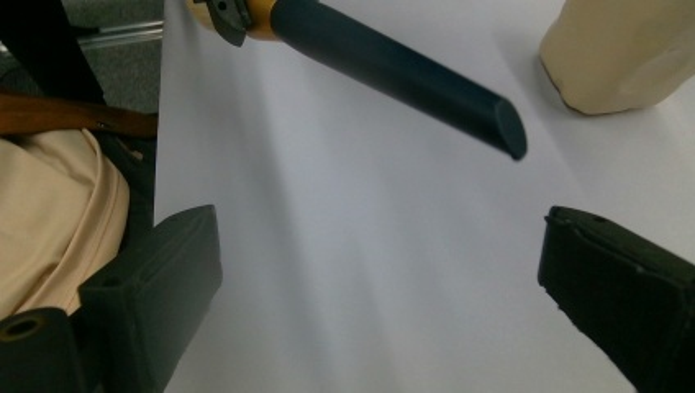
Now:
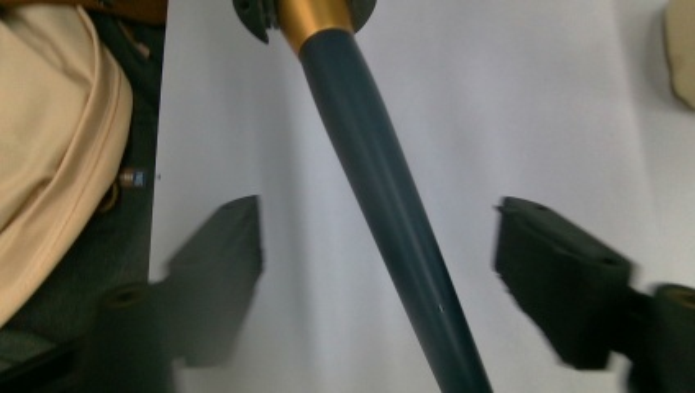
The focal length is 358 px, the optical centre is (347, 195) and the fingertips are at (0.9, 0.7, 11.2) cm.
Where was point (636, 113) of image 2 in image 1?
[546, 125]
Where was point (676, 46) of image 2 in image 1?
[554, 74]
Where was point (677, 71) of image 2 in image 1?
[563, 90]
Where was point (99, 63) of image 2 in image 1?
[101, 166]
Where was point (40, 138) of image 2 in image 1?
[48, 231]
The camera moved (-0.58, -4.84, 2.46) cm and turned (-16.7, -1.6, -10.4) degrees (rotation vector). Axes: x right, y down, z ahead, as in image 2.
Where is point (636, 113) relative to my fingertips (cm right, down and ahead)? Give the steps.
In image 1: (546, 125)
Lens distortion: small
Corrected for the turn = (546, 125) rotated by (16.7, 1.6, 10.4) degrees = (599, 49)
Shift in y = 49 − 113 = -64 px
Pixels from centre = 49 − 195 = -146 px
Depth = (focal length × move down − pixels from centre × move ahead) ÷ shift = (358 × (-4.84) − (-146) × 2.46) ÷ (-64) = (-1732.72 − (-359.16)) ÷ (-64) = -1373.56 ÷ (-64) = 21.5 cm
Right of the camera ≈ 17.7 cm
Down from the camera ≈ -5.0 cm
Offset = (right, down, depth) − fingertips = (17.7, -5.0, 21.5) − (0.9, 0.7, 11.2) = (16.8, -5.7, 10.3) cm
Between the fingers? no
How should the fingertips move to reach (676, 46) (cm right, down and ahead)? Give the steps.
In image 1: (554, 74)
Lens distortion: small
Corrected for the turn = (554, 74) rotated by (16.7, 1.6, 10.4) degrees = (631, -12)
Shift in y = -12 − 46 = -58 px
Pixels from centre = -12 − 195 = -207 px
Depth = (focal length × move down − pixels from centre × move ahead) ÷ shift = (358 × (-4.84) − (-207) × 2.46) ÷ (-58) = (-1732.72 − (-509.22)) ÷ (-58) = -1223.5 ÷ (-58) = 21.1 cm
Right of the camera ≈ 19.6 cm
Down from the camera ≈ -8.8 cm
Offset = (right, down, depth) − fingertips = (19.6, -8.8, 21.1) − (0.9, 0.7, 11.2) = (18.7, -9.5, 9.9) cm
Between the fingers? no
